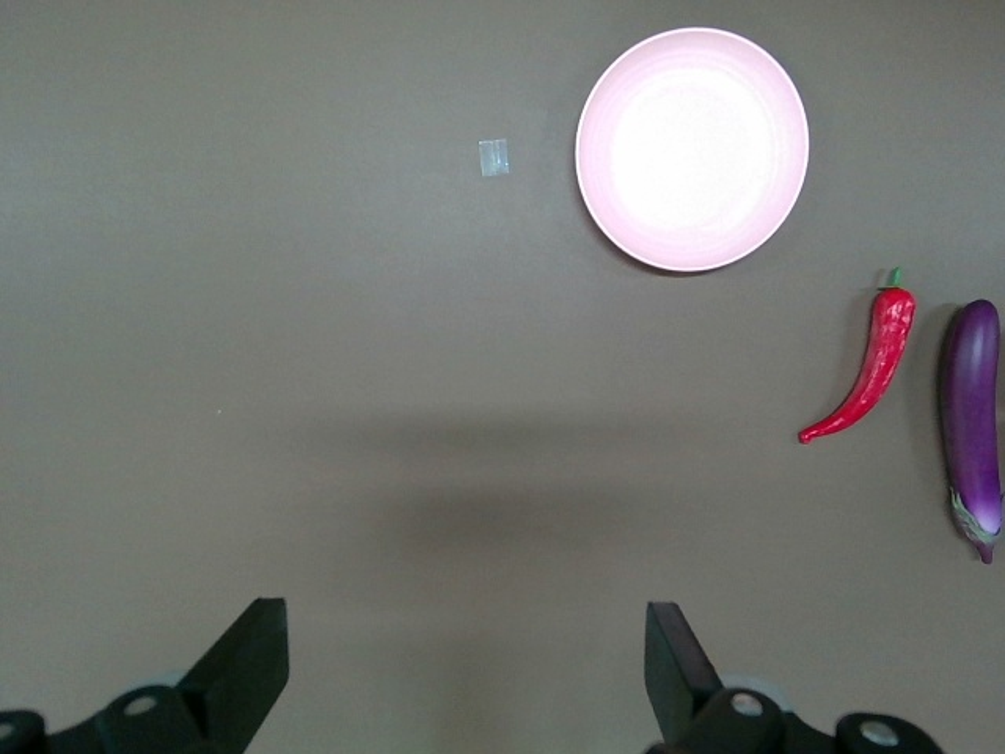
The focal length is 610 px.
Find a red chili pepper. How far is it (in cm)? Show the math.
Pixel: (895, 302)
Endpoints: (830, 433), (909, 292)
Apparent size = √((909 - 830)² + (433 - 292)²) = 162 px
Actual size ≈ 14.0 cm
Depth = focal length · actual size / apparent size = 610 · 14.0 / 162 = 52.7 cm
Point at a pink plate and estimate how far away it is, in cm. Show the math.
Pixel: (693, 140)
Endpoints: (577, 150), (807, 150)
Apparent size = 807 - 577 = 230 px
Actual size ≈ 19.5 cm
Depth = focal length · actual size / apparent size = 610 · 19.5 / 230 = 51.7 cm
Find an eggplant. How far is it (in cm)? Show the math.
Pixel: (968, 369)
Endpoints: (969, 304), (971, 541)
Apparent size = √((971 - 969)² + (541 - 304)²) = 237 px
Actual size ≈ 22.5 cm
Depth = focal length · actual size / apparent size = 610 · 22.5 / 237 = 57.9 cm
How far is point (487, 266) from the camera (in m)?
0.55
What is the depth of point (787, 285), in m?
0.55
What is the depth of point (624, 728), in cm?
62.5
